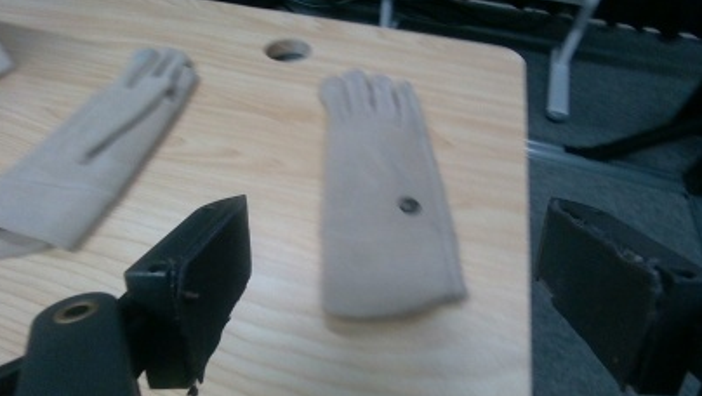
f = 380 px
> How far is pixel [377, 85] from where the picture was taken? A rough figure will do. Tell me briefly.
Around 35 centimetres.
> camera to pixel [186, 35] distance pls
A rough figure will do. Tell me briefly.
I'd say 43 centimetres.
> In this picture, how far from the camera is pixel [337, 139]? A rough figure will do. Tell me briefly.
Approximately 30 centimetres.
> Which one is farther, camera-wise: pixel [475, 316] or pixel [79, 176]? Tell me briefly.
Pixel [79, 176] is the farther one.
> What is the distance between the camera and pixel [558, 263]? A rough figure will do. Tell me briefly.
The camera is 8 centimetres from pixel [558, 263].
> I want to know how far pixel [419, 339] is from the camera. A rough figure will do. Tell me briefly.
It's about 21 centimetres away.
> I need the actual distance from pixel [419, 339] to pixel [377, 85], not the on-screen one. A rough figure will do. Tell me briefly.
My estimate is 23 centimetres.
